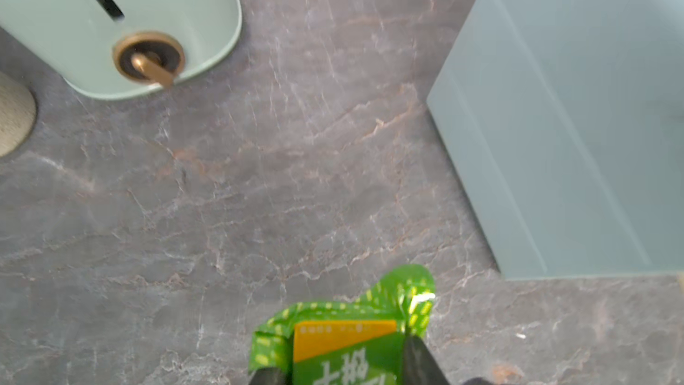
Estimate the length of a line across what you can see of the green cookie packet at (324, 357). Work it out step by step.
Physical span ≈ 4.1 cm
Edges: (250, 357), (401, 357)
Span in pixels = 401 - 250 = 151 px
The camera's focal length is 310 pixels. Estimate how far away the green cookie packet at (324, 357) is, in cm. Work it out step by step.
Distance from the camera = focal length × physical span / span in pixels = 310 × 4.1 / 151 = 8.4 cm
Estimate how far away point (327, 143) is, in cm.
23.5
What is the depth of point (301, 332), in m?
0.083
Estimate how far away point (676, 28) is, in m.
0.082
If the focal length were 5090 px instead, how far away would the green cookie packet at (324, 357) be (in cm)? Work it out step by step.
Distance from the camera = focal length × physical span / span in pixels = 5090 × 4.1 / 151 = 138.2 cm
